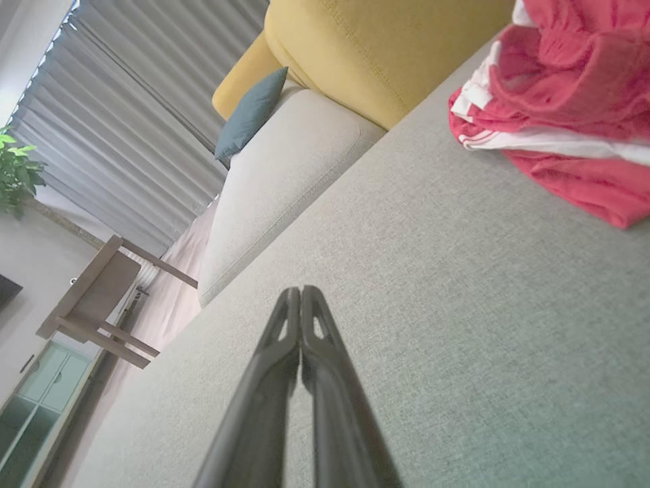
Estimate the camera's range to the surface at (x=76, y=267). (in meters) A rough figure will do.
About 3.09 meters

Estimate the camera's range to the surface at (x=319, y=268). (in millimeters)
About 323 millimeters

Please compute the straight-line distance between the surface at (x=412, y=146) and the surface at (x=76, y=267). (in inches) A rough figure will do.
About 148 inches

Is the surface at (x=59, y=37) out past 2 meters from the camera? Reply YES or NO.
YES

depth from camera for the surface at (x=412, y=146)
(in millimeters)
About 362 millimeters

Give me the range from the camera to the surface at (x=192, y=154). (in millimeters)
About 3690 millimeters

